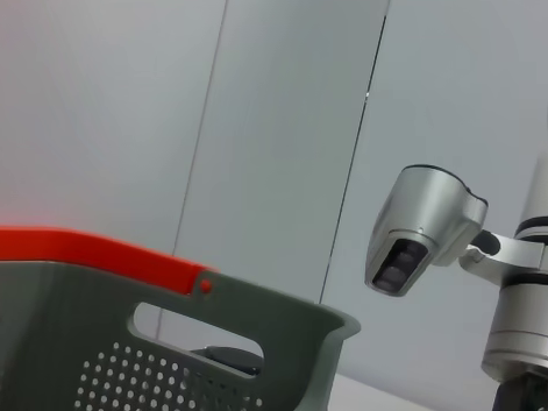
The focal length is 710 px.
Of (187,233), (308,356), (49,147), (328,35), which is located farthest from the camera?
(328,35)

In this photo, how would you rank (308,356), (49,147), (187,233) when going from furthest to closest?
(187,233)
(49,147)
(308,356)

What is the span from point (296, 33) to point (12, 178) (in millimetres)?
435

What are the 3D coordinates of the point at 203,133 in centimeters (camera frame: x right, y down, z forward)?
(-7.1, -7.3, 70.9)

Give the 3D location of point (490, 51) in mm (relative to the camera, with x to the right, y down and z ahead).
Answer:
(280, -200, 933)

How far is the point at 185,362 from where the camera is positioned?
49.8 cm

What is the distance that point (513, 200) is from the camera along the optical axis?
0.917 m

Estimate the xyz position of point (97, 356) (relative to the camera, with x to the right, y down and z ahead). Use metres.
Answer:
(-0.130, 0.111, 0.519)

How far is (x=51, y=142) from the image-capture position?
1.729 feet

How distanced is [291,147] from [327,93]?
0.105m

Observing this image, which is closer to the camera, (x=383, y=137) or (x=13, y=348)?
(x=13, y=348)

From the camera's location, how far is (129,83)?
592 mm

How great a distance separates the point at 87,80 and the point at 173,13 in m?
0.120

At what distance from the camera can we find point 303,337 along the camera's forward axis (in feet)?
1.501

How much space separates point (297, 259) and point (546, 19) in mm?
442

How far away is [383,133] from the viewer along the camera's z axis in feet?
3.252

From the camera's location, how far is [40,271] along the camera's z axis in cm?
51.1

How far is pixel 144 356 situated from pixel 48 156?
0.541 feet

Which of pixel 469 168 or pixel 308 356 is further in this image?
pixel 469 168

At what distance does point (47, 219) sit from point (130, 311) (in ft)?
0.323

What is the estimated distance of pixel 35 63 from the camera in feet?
1.627

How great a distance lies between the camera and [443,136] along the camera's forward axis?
0.956 metres

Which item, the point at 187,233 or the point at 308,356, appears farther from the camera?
the point at 187,233
